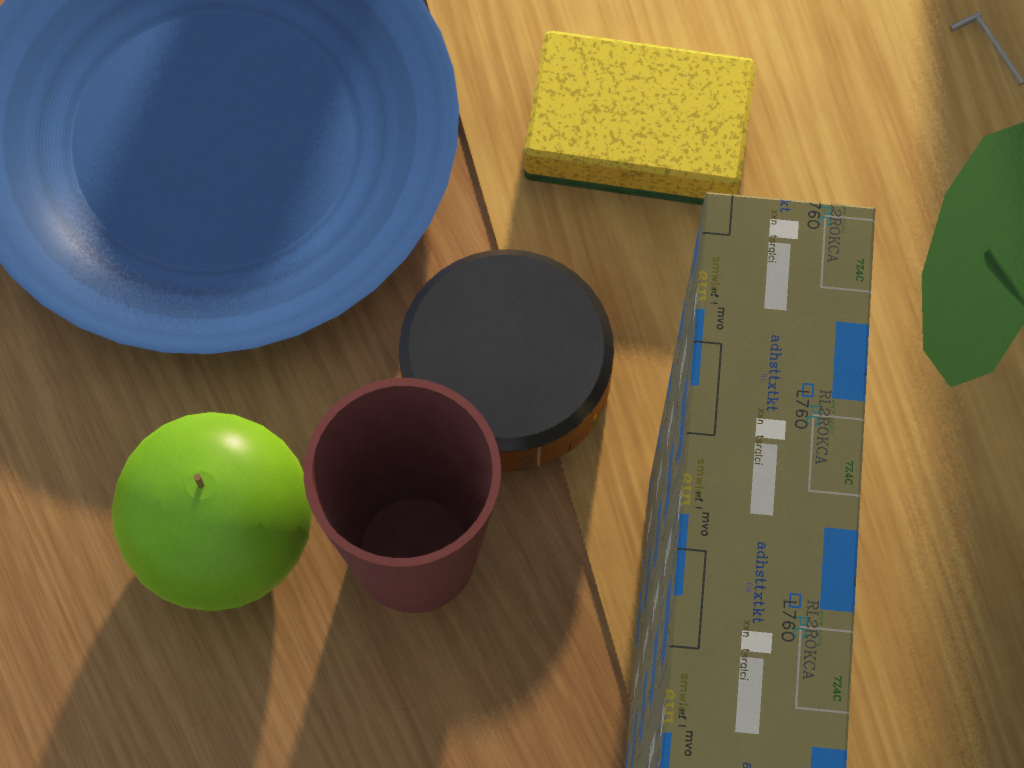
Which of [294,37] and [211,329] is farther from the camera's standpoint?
[294,37]

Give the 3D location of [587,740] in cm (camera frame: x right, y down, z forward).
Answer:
(2.9, 13.8, 88.9)

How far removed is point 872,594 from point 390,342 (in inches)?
8.66

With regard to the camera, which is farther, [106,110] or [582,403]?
[106,110]

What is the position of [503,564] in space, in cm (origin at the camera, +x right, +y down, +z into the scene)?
(-0.3, 7.2, 91.2)

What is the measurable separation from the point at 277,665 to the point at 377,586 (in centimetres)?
7.0

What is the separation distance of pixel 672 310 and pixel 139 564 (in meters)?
0.243

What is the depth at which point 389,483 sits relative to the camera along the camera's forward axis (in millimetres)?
897

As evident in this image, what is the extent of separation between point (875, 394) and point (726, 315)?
1.011 ft

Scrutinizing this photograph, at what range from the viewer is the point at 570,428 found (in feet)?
2.936

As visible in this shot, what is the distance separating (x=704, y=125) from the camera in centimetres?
94.2

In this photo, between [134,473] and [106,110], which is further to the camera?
[106,110]

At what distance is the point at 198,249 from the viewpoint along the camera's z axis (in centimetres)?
95.3

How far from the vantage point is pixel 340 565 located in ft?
2.992

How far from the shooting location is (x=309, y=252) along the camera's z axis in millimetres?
948

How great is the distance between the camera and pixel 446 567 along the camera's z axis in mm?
822

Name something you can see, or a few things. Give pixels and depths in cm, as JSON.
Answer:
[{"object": "hex key", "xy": [992, 41], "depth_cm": 98.3}, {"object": "can", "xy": [514, 349], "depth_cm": 90.2}]

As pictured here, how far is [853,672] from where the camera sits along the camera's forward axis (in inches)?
35.23
